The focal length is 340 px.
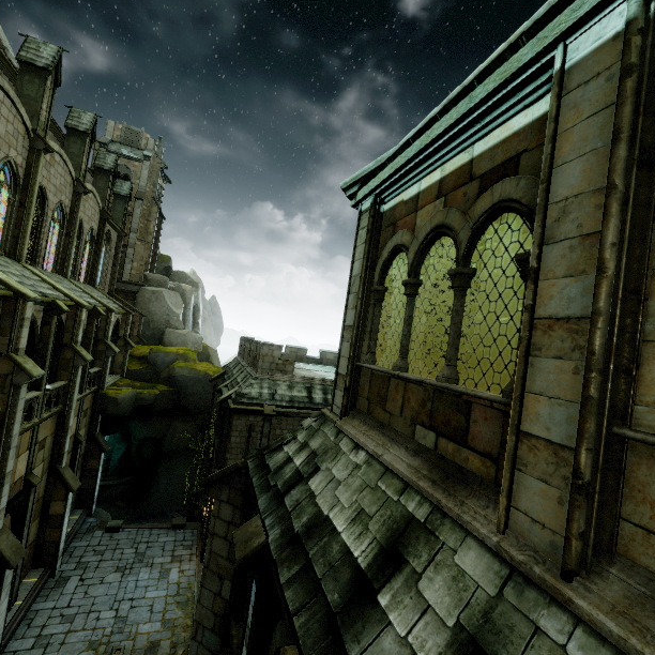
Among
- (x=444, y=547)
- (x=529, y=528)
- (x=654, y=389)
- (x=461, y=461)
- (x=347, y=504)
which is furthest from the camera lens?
(x=347, y=504)

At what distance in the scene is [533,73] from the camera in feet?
9.84

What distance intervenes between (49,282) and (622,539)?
22.6 metres

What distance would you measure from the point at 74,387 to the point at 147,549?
36.0 ft

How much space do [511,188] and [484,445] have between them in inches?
94.5

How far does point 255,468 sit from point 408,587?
4.17m

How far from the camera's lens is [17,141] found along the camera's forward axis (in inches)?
651

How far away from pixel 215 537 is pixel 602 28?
29.2 ft

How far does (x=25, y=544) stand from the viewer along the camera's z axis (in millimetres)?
15539

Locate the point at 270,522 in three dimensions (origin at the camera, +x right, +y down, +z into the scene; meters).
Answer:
(-0.77, 2.65, 4.64)

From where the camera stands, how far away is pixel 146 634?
15338mm

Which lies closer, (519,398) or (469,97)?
(519,398)

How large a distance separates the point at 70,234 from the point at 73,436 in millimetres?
13005

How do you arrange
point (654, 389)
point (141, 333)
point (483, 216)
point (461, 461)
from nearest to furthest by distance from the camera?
point (654, 389), point (461, 461), point (483, 216), point (141, 333)

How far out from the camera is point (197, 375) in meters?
30.8

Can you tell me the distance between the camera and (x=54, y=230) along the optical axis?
22.7 meters

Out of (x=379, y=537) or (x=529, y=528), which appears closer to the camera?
(x=529, y=528)

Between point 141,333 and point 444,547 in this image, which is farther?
point 141,333

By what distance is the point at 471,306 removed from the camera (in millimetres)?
3758

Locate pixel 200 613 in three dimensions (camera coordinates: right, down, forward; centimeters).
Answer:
(-254, 576, 687)

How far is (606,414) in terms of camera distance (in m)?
2.10

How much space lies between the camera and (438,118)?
13.5 ft

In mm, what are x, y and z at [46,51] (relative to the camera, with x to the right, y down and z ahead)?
(-14220, -13958, 17737)
